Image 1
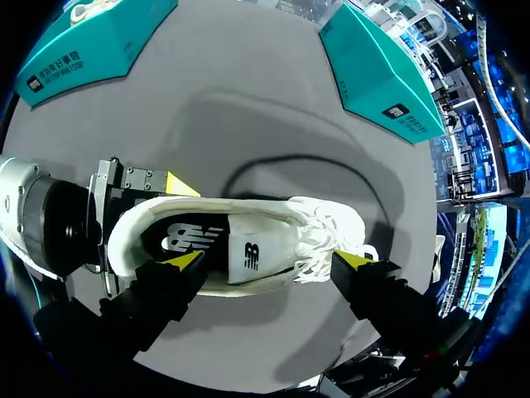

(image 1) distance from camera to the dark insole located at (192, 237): 0.153 metres
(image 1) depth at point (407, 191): 0.375 metres
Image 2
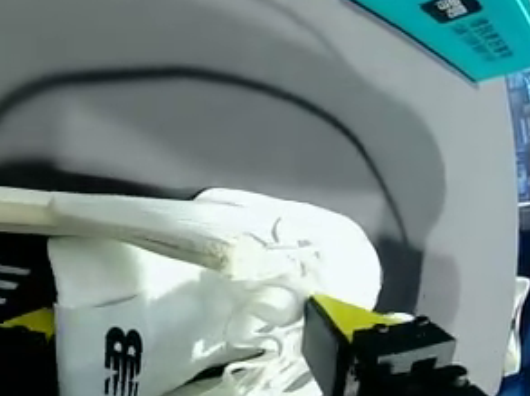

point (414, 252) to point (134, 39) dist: 0.315 metres
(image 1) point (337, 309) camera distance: 0.253 metres
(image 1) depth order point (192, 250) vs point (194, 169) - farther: point (194, 169)
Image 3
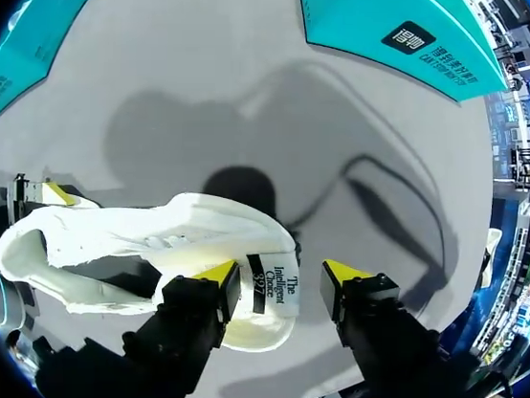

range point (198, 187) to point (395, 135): 0.247 metres
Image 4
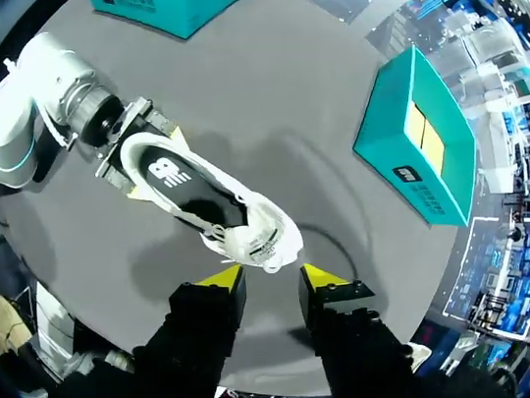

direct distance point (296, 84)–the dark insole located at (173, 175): 0.285 metres
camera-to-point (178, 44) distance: 0.301 metres
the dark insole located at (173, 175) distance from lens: 0.271 metres
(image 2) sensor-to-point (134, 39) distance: 0.187 metres
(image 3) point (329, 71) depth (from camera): 0.195 metres
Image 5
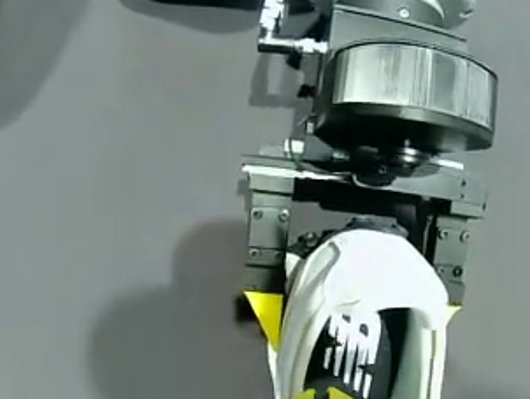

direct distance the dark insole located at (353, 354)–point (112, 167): 0.208 metres
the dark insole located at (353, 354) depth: 0.190 metres
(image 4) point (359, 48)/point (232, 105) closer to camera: point (232, 105)
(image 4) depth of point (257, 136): 0.345 metres
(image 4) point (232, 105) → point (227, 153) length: 0.088 metres
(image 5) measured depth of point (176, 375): 0.232 metres
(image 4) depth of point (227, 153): 0.332 metres
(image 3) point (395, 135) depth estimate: 0.217 metres
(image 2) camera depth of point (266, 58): 0.247 metres
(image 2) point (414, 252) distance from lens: 0.362 metres
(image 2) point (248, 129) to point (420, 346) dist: 0.176 metres
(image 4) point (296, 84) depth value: 0.363 metres
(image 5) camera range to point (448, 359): 0.225 metres
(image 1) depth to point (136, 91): 0.177 metres
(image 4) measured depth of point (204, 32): 0.313 metres
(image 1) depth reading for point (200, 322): 0.176 metres
